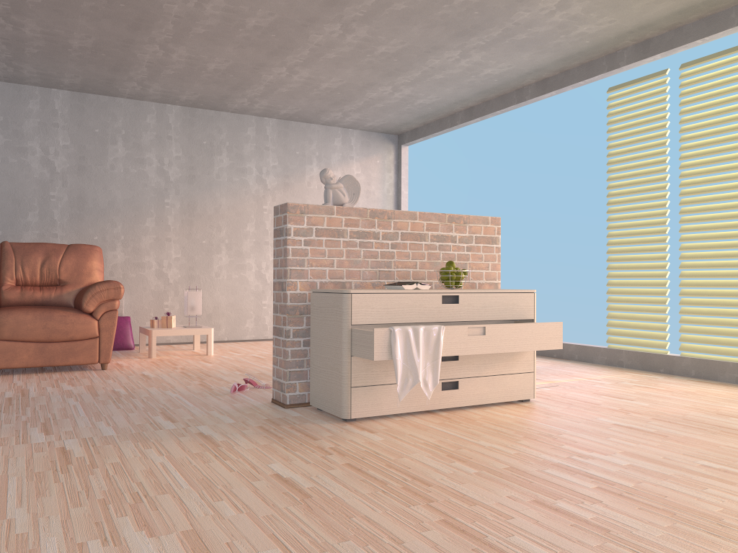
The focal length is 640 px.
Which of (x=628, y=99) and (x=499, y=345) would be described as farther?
(x=628, y=99)

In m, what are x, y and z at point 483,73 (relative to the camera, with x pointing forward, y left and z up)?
(5.54, -1.00, 1.76)

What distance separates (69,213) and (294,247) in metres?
3.77

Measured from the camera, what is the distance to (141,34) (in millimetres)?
4706

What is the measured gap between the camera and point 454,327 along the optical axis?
296cm

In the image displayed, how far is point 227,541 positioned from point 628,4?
4.09 m

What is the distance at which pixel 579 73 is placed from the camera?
17.5ft

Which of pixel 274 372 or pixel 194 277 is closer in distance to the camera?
pixel 274 372

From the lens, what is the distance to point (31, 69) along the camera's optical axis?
5.50 meters

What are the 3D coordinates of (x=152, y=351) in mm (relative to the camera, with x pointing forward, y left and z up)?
(5384, 1824, -628)

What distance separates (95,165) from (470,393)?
15.3 feet

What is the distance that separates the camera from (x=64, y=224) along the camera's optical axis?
6.09 m

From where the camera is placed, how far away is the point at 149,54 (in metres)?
5.12

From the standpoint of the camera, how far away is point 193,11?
170 inches

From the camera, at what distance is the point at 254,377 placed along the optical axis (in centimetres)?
395

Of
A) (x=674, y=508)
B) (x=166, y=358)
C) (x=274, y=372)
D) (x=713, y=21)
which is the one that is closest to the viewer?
(x=674, y=508)

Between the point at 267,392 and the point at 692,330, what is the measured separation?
2957 mm

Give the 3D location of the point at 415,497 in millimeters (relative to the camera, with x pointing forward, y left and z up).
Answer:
(1918, -140, -665)

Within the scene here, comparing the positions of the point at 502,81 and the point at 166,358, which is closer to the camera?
the point at 166,358

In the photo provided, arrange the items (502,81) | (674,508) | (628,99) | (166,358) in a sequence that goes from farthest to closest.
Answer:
(502,81), (166,358), (628,99), (674,508)

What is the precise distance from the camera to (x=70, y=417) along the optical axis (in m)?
3.03

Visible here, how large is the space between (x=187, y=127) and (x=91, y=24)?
2.14 m

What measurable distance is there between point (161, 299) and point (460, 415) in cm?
427
